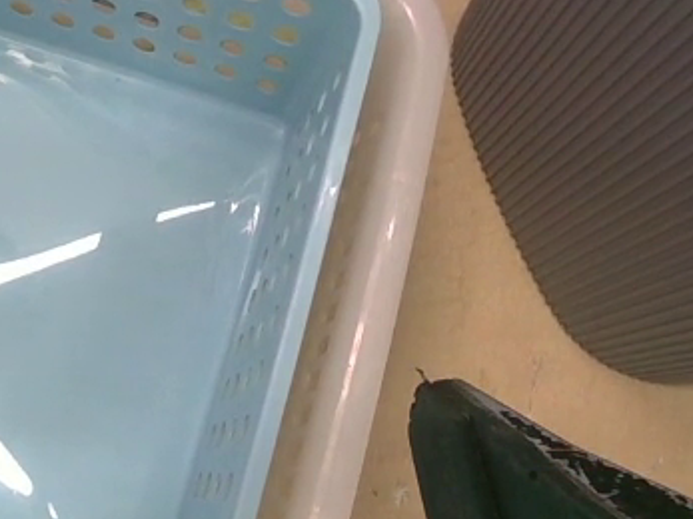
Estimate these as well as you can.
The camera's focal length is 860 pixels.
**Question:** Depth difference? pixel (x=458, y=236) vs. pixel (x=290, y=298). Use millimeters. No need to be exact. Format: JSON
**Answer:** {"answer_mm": 147}

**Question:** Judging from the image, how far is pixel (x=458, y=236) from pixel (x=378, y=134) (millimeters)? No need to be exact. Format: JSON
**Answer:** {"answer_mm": 119}

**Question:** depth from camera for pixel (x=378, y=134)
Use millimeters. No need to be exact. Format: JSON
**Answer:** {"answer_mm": 262}

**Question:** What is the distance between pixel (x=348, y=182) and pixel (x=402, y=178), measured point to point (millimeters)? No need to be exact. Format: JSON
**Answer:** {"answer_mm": 16}

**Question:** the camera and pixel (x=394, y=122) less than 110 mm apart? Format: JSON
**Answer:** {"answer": false}

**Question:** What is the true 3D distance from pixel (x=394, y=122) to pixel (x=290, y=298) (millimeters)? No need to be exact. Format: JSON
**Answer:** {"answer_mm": 70}

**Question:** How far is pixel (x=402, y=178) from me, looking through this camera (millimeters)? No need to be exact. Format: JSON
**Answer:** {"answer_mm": 257}

